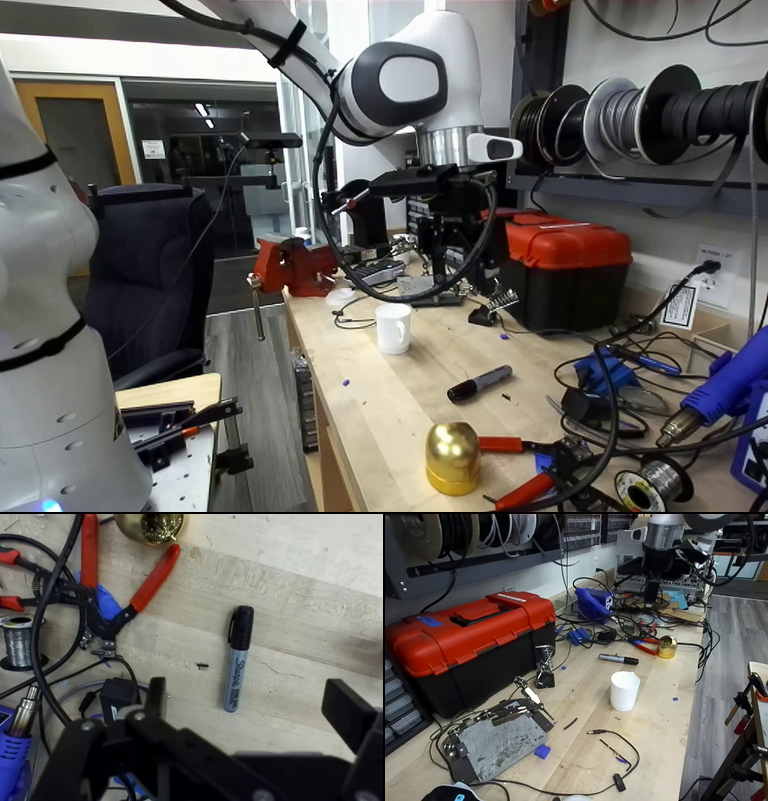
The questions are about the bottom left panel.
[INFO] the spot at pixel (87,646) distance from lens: 37.0 cm
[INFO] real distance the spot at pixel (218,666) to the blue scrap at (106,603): 15.9 cm
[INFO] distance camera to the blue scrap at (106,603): 35.4 cm
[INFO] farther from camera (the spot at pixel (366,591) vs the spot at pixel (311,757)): The spot at pixel (366,591)
